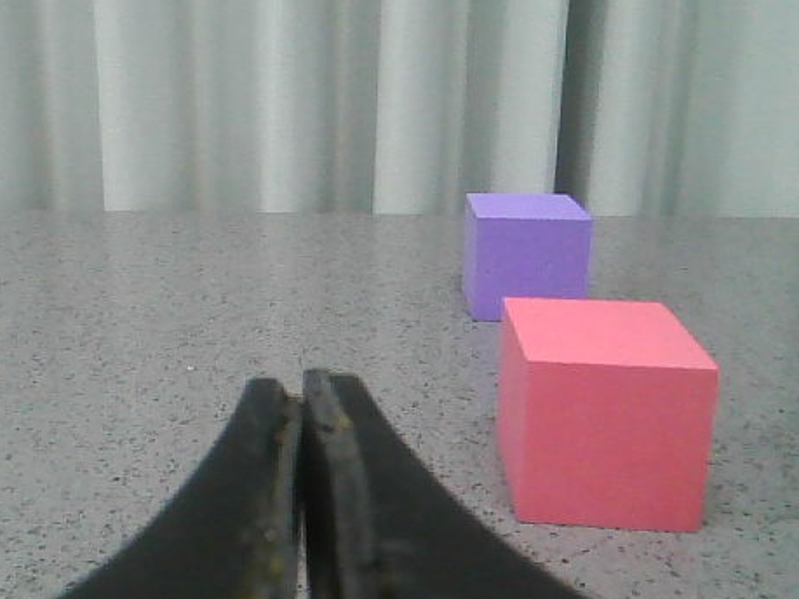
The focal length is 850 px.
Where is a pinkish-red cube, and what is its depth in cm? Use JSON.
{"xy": [608, 389], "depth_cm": 28.0}
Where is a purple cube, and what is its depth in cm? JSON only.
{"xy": [528, 241], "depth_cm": 46.7}
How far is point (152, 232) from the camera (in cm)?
66.6
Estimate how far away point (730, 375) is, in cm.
41.2
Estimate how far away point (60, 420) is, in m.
0.371
